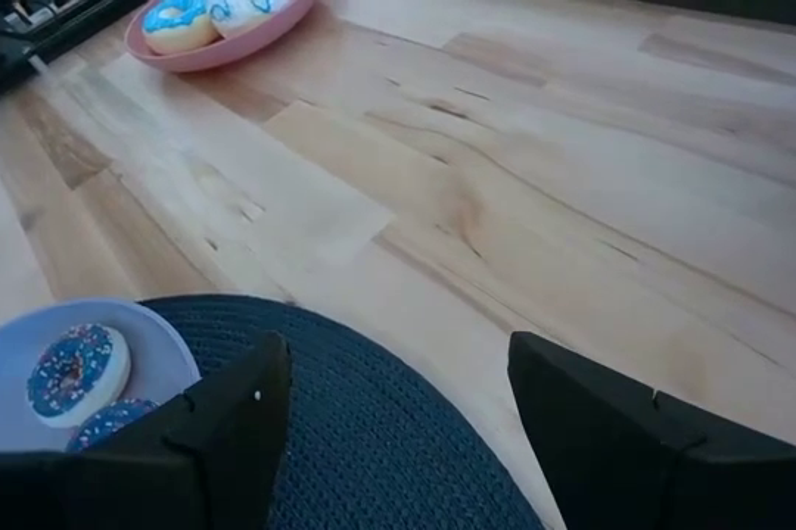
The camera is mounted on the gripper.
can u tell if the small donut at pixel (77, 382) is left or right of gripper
left
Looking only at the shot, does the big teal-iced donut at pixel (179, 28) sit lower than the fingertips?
no
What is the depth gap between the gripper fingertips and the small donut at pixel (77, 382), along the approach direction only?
0.086 metres
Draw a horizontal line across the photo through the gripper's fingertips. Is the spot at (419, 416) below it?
yes
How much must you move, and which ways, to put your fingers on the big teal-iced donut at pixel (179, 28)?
left by 0.164 metres, up by 0.104 metres, forward by 0.363 metres
